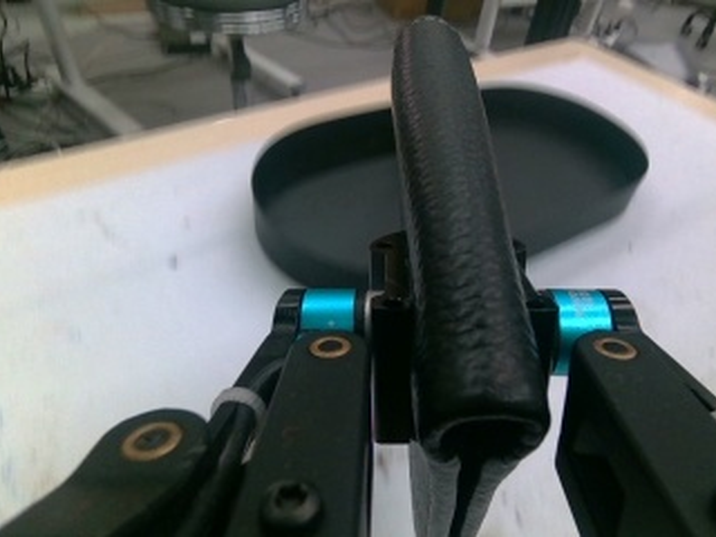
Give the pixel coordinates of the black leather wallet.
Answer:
[459,245]

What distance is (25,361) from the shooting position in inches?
8.96

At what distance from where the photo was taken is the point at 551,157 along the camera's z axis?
0.385 metres

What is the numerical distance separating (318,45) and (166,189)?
6.786 ft

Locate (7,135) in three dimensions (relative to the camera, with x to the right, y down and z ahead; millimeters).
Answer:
(-956, -366, 1415)

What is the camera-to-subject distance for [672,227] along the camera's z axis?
331mm

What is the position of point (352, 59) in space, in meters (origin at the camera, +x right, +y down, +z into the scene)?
(-0.019, -0.896, 2.086)

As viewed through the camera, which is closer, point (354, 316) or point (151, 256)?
point (354, 316)

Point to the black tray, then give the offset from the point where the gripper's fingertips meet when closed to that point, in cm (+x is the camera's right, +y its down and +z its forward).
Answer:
[585, 144], offset (17.0, -11.1, 27.7)

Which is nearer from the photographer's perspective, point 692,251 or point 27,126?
point 692,251

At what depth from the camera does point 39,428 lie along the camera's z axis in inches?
8.11

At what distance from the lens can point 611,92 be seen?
1.603 ft

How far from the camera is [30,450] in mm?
199

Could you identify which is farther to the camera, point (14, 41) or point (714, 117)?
point (14, 41)

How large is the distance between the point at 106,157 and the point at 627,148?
1.244ft

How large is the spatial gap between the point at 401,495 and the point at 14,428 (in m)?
0.157

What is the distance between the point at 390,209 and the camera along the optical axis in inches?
12.56

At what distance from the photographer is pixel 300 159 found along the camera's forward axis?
334mm

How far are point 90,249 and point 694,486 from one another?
296 millimetres
